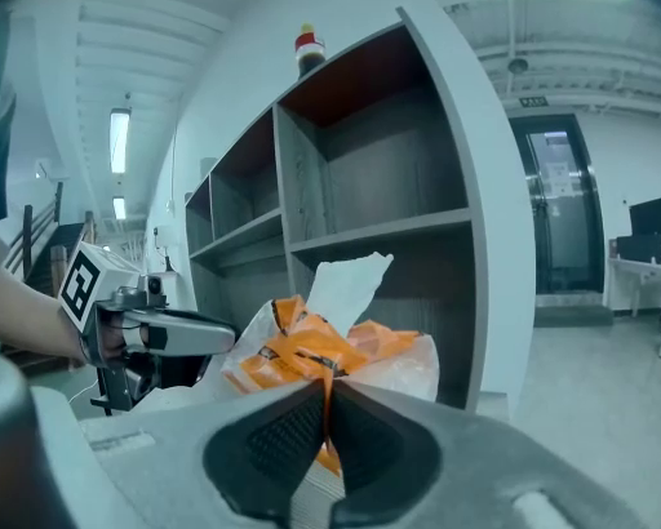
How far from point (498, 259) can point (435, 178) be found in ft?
0.51

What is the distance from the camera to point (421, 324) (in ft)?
1.02

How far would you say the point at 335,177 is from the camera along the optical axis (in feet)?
1.30

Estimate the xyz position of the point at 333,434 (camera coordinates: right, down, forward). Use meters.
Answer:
(0.002, 0.099, 0.090)

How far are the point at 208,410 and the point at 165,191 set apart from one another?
2399mm

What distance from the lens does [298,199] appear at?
329mm

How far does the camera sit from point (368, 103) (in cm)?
32.7

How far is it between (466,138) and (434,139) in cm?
15.2

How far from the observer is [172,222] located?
1425 mm

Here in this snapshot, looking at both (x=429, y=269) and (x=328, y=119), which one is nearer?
(x=429, y=269)

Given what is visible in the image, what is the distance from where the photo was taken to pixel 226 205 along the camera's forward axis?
52.6 centimetres

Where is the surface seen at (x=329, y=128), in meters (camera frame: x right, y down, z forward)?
(-0.001, -0.305, 0.392)

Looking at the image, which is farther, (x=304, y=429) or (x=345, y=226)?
(x=345, y=226)

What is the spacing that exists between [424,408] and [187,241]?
881 mm

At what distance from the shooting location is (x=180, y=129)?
1277 mm

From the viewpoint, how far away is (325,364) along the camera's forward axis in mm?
102

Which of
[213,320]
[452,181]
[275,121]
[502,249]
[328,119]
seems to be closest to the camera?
[213,320]
